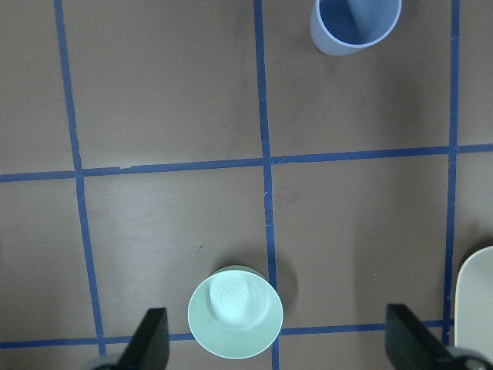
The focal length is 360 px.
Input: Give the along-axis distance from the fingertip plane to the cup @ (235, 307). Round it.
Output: 32 cm or so.
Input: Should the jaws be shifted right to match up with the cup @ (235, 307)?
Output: No.
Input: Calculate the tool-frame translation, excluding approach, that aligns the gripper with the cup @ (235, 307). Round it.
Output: Shift 3 cm to the left and 14 cm down.
